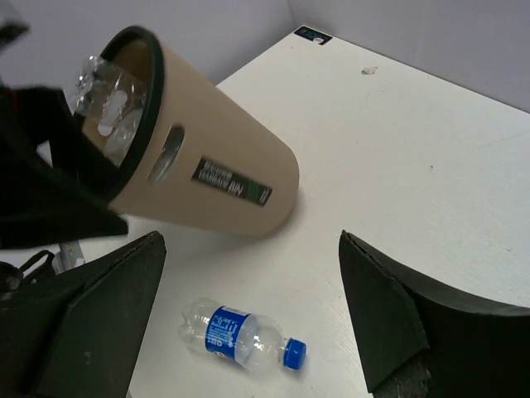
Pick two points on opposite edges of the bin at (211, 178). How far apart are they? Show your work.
True span ~ 15.2 cm
Edge pixels: (129, 212), (226, 95)
Span in pixels = sqrt((226 - 129)**2 + (212 - 95)**2) = 152 px
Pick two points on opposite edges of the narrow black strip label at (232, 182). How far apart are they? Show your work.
True span ~ 2.4 cm
Edge pixels: (227, 193), (237, 173)
Span in pixels = sqrt((237 - 227)**2 + (193 - 173)**2) = 22 px
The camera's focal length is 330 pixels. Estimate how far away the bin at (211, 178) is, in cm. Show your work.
Depth = focal length * true span / span in pixels = 330 * 15.2 / 152 = 33.0 cm
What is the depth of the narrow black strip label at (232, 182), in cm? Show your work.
Depth = focal length * true span / span in pixels = 330 * 2.4 / 22 = 36.0 cm
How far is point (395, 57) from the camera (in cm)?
63.1
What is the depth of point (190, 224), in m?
0.365
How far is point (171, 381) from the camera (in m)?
0.420
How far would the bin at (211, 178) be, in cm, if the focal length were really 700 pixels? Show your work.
Depth = focal length * true span / span in pixels = 700 * 15.2 / 152 = 70.0 cm
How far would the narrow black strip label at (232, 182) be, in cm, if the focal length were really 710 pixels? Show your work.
Depth = focal length * true span / span in pixels = 710 * 2.4 / 22 = 77.5 cm
